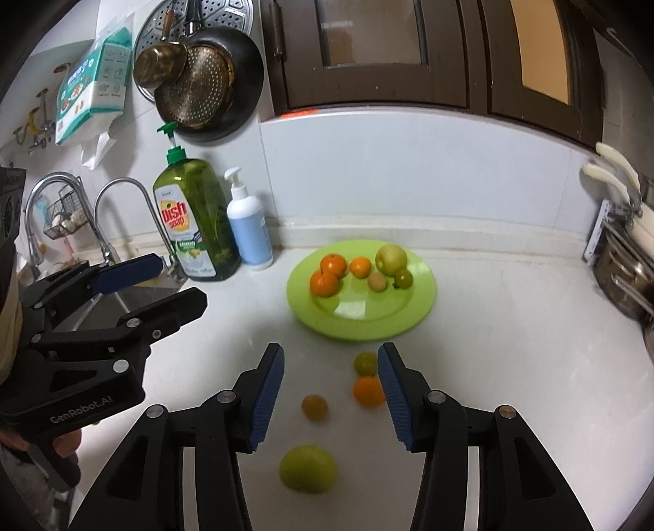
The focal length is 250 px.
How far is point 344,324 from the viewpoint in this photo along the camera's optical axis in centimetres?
31.9

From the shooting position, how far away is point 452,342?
0.948 feet

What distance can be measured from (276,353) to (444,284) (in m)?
0.336

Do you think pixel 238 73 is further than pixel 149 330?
Yes

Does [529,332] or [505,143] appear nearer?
[529,332]

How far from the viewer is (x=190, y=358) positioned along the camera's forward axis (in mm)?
306

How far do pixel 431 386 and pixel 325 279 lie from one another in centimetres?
20.0

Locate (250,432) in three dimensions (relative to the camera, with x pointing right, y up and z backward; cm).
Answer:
(-2.5, -4.8, -6.7)

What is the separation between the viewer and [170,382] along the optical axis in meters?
0.274

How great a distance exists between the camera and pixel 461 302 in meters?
0.340

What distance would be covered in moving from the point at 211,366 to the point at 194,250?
8.03 inches

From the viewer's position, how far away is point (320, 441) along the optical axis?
0.215 meters

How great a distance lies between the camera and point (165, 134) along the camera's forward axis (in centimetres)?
36.9

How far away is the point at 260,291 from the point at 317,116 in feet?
0.996

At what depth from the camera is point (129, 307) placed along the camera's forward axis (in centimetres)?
53.2

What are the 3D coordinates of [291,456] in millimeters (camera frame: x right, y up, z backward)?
(-32, -145, -170)

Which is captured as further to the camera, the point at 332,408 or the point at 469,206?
the point at 469,206

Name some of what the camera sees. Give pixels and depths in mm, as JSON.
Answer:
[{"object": "yellowish-brown fruit", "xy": [314, 406], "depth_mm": 227}, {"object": "small green fruit", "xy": [364, 363], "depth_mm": 260}, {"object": "small brown fruit", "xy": [377, 282], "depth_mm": 360}, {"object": "wall", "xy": [235, 151], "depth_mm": 394}, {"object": "green apple", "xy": [308, 469], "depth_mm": 158}, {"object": "lime-green plate", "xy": [392, 322], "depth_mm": 310}]
